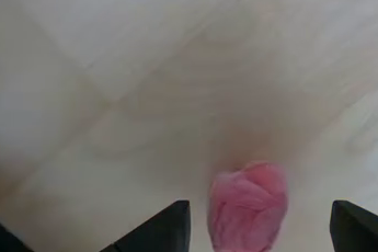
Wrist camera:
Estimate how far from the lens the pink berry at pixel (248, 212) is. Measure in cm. 9.9 cm
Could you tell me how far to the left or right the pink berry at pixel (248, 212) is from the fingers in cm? Left by 0.2 cm
